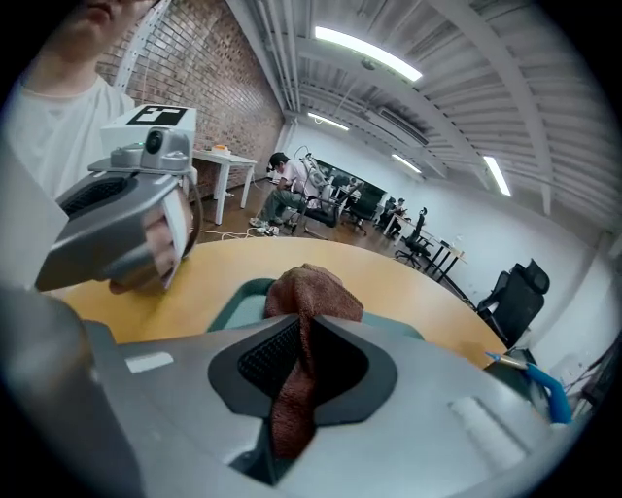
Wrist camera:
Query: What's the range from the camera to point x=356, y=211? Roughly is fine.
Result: 12 feet
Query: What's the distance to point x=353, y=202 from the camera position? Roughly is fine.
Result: 13 feet
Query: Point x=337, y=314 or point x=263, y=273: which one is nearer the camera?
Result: point x=337, y=314
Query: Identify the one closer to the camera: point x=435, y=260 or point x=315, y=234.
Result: point x=315, y=234
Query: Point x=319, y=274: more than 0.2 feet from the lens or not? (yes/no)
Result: yes
